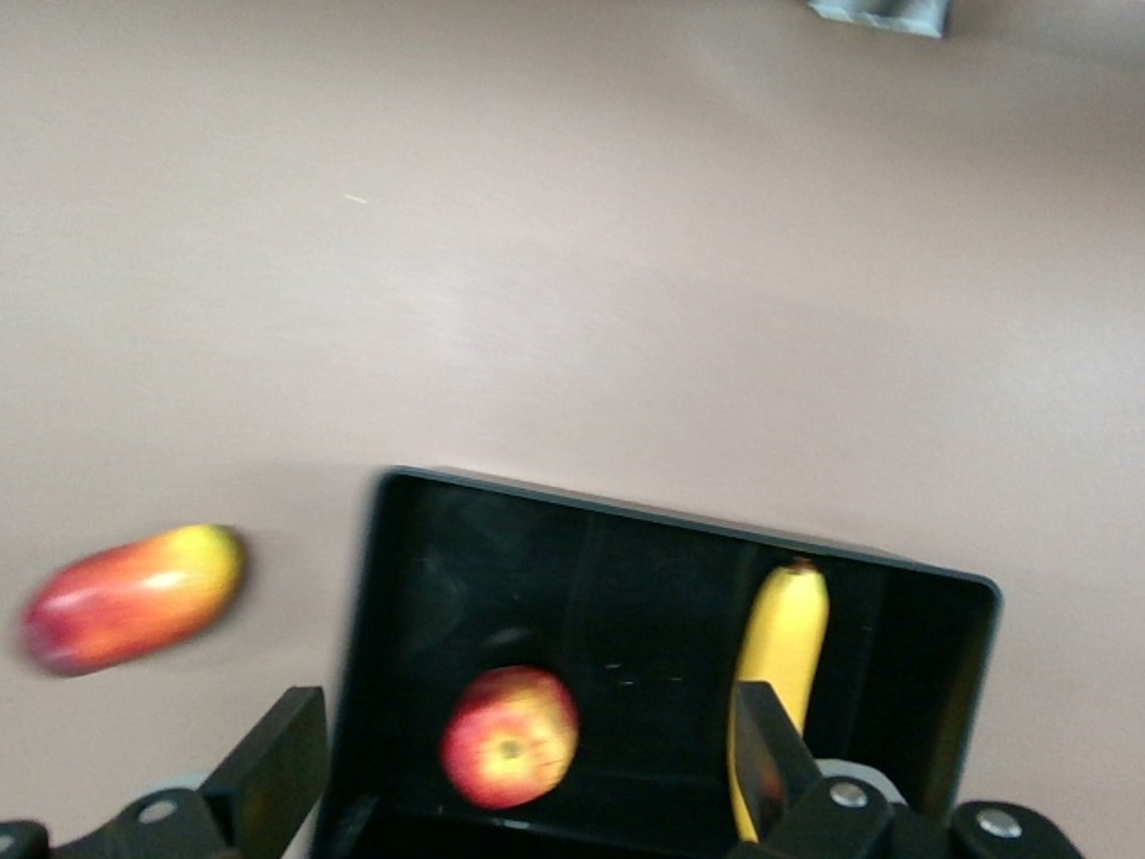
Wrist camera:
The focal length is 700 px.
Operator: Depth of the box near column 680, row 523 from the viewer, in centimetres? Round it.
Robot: It's about 37 centimetres away.
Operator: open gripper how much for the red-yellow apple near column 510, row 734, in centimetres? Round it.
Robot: Somewhere near 7 centimetres.
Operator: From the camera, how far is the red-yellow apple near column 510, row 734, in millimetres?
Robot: Around 374 millimetres.
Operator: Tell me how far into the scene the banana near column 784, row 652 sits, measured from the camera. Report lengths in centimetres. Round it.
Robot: 40 centimetres.
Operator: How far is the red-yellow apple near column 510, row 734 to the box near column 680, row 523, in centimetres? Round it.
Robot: Just about 15 centimetres.
